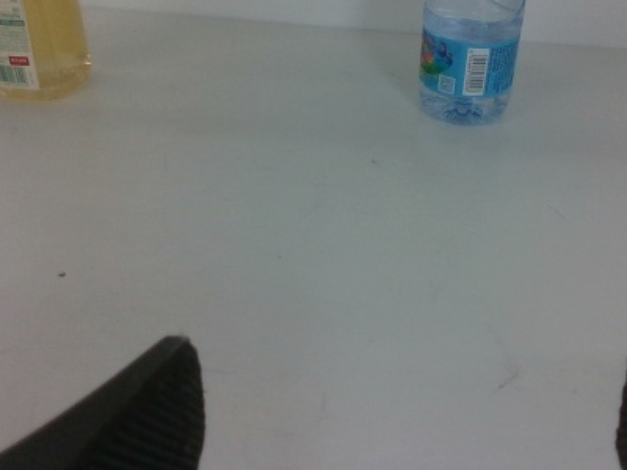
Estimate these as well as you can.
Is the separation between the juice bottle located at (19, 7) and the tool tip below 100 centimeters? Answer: yep
